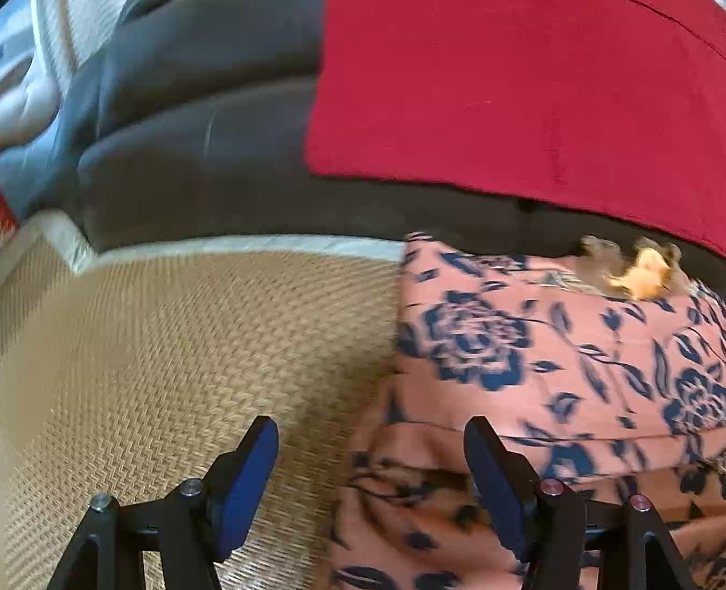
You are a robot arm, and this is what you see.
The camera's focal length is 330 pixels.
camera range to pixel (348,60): 9.8 inches.
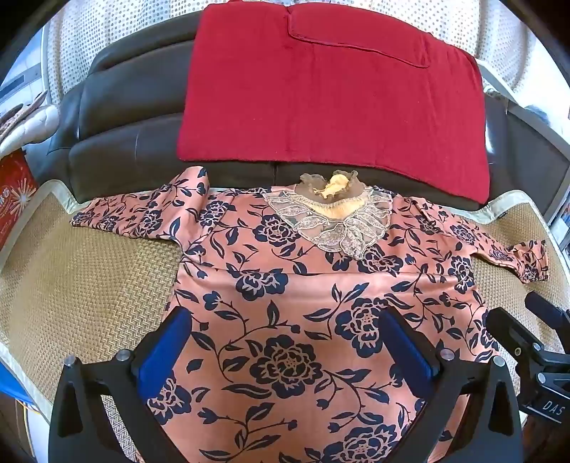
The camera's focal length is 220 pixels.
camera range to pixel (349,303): 9.2 inches.
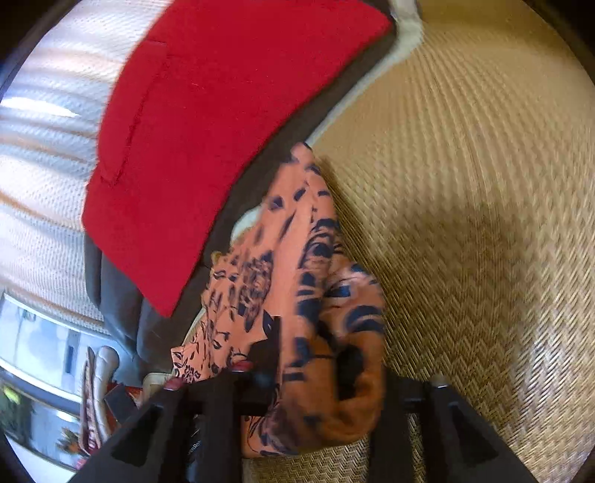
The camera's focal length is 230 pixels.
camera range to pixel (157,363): 30.3 inches.
